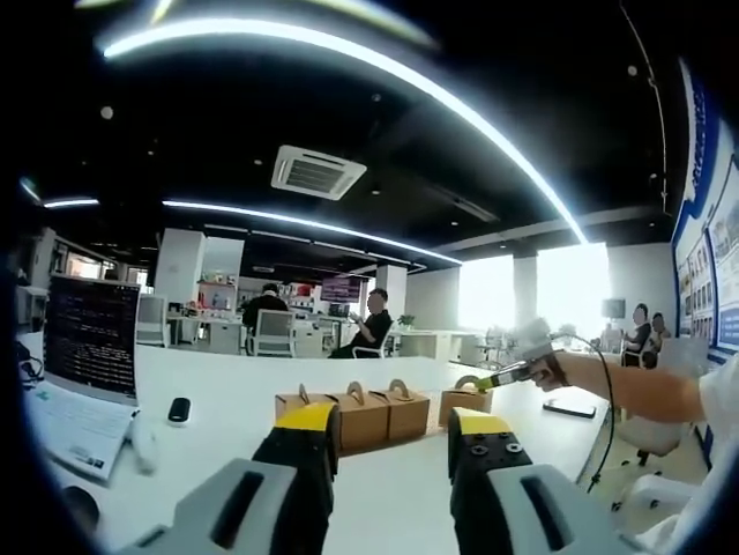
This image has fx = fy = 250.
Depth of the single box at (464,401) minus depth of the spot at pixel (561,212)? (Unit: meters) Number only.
-2.00

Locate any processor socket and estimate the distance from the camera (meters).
processor socket not found

